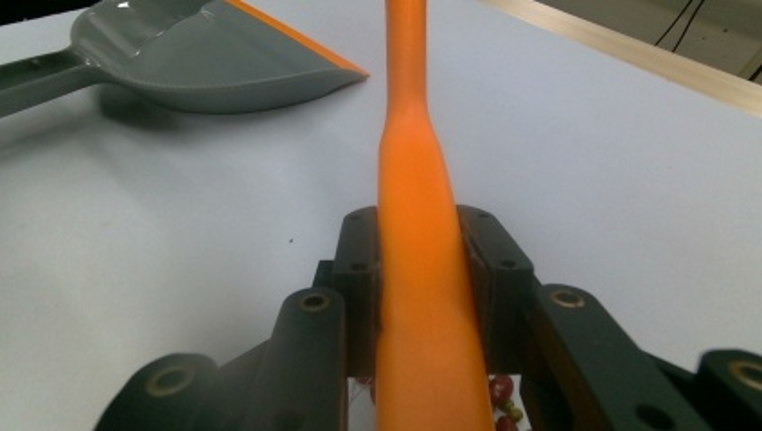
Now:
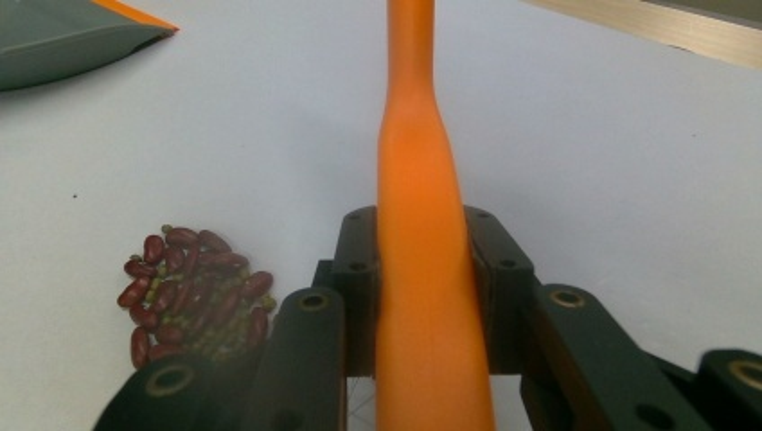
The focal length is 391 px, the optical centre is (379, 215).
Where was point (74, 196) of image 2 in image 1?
[290, 241]
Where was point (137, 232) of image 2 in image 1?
hidden
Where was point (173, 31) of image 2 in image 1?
[365, 77]
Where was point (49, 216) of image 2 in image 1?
[267, 258]
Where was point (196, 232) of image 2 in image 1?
hidden
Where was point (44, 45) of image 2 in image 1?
[267, 81]
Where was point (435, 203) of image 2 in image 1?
moved
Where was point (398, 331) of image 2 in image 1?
moved
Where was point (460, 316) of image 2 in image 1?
moved
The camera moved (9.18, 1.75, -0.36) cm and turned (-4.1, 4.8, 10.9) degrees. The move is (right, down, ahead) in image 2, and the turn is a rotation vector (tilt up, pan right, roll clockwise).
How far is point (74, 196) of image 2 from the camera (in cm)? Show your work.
Same point in image 1: (290, 241)
Lens distortion: small
With the camera's turn undone = (290, 241) rotated by (4.1, -4.8, -10.9) degrees = (259, 233)
Parallax in x = 259 − 74 = 185 px
Pixels from centre = 259 − 379 = -120 px
Depth = (focal length × move right − pixels from centre × move ahead) / parallax = (391 × 9.18 − (-120) × (-0.36)) / 185 = (3589.38 − 43.2) / 185 = 3546.18 / 185 = 19.2 cm
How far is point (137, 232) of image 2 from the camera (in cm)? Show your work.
Same point in image 1: hidden, so can't triangulate
Estimated depth ≈ 17.6 cm
